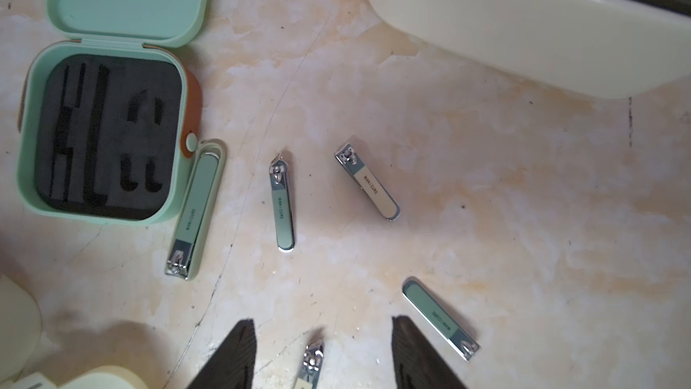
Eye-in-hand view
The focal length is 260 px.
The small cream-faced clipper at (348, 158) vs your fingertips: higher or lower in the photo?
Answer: The small cream-faced clipper at (348, 158) is higher in the photo.
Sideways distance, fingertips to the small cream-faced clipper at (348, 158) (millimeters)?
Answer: Just about 20 mm right.
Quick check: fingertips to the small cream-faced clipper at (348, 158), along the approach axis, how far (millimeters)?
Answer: It's 112 mm.
